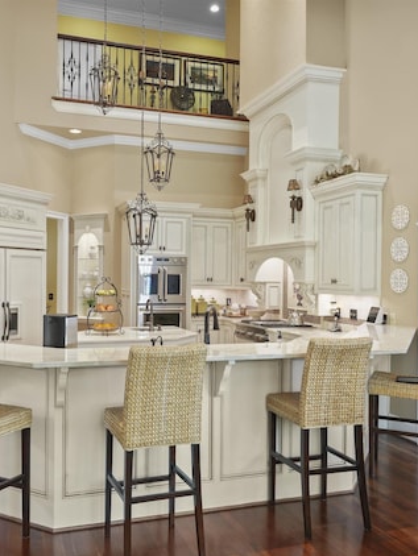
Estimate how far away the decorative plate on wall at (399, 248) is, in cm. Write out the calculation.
Opposite edges: (399, 236), (399, 262)
Actual size ≈ 25.7 cm
Size in the image = 262 - 236 = 26 px
Focal length ≈ 540 px
Distance = focal length · actual size / size in the image = 540 · 25.7 / 26 = 533.8 cm
